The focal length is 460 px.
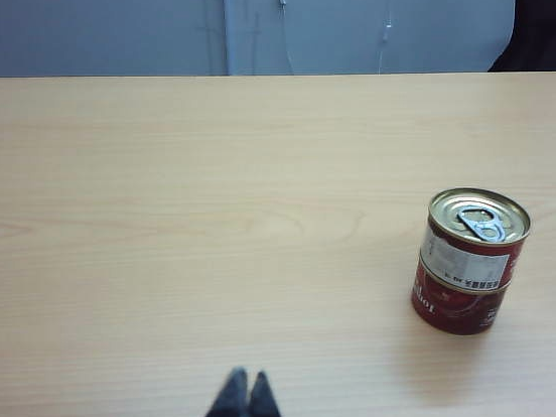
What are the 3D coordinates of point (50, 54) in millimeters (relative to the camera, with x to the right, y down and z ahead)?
(-899, -610, 1853)

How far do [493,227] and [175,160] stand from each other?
12.72 inches

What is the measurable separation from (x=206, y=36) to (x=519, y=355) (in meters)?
1.82

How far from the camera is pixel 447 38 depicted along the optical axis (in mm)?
1907

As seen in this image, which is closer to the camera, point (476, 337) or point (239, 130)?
point (476, 337)

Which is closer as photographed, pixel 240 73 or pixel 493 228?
pixel 493 228

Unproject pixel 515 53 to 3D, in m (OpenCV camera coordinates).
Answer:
(0.831, -0.542, 1.578)

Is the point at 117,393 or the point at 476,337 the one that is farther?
the point at 476,337

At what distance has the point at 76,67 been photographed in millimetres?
1890

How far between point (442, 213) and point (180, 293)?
0.18 meters

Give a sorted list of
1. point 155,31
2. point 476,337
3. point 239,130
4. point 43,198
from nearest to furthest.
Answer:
point 476,337
point 43,198
point 239,130
point 155,31

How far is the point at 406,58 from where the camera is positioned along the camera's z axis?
1948mm

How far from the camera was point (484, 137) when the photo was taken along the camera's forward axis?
52.1cm

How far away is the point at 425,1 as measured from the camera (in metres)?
1.83

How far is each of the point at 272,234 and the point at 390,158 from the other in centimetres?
18.1

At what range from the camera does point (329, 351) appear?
0.896 feet

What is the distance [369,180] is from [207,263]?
0.608 ft

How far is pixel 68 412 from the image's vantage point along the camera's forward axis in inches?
9.59

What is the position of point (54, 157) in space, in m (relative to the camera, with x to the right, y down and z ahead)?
(-0.229, -0.052, 0.481)

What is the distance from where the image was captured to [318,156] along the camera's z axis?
48.2 centimetres

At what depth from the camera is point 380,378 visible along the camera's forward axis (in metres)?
0.26

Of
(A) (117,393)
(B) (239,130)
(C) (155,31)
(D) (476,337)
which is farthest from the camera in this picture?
(C) (155,31)

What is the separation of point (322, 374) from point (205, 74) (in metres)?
1.84
